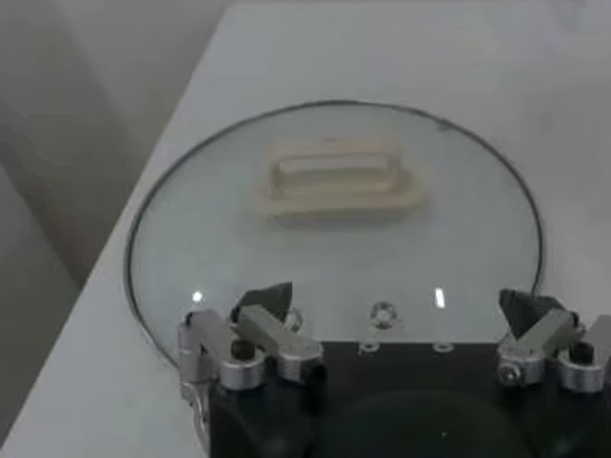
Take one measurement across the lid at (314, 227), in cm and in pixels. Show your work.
Physical size ≈ 27.8 cm
Opposite edges: (131, 238), (536, 214)
Size in the image = sqrt((536 - 131)^2 + (238 - 214)^2) = 406 px
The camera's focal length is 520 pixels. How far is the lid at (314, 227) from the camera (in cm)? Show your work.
Distance from the camera = focal length * physical size / size in the image = 520 * 27.8 / 406 = 35.6 cm
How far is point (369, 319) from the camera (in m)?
0.298
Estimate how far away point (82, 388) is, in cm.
27.2
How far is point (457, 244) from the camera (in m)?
0.341
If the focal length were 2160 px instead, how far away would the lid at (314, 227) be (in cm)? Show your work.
Distance from the camera = focal length * physical size / size in the image = 2160 * 27.8 / 406 = 147.9 cm
